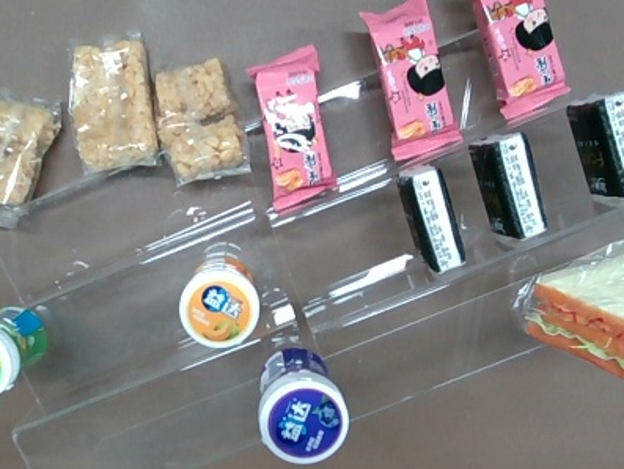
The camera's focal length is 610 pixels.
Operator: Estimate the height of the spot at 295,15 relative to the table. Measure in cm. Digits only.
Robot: 0.0
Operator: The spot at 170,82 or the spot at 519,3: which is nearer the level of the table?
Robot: spot at 170,82
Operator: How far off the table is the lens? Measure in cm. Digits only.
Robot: 57.8
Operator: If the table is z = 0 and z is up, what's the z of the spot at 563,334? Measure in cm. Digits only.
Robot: 17.8
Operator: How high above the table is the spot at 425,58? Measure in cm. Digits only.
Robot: 6.8
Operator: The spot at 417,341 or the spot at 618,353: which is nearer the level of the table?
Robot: spot at 417,341
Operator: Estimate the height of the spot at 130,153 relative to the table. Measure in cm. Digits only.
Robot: 4.8
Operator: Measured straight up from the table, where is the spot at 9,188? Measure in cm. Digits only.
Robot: 4.9
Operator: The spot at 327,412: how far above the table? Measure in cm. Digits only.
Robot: 23.3
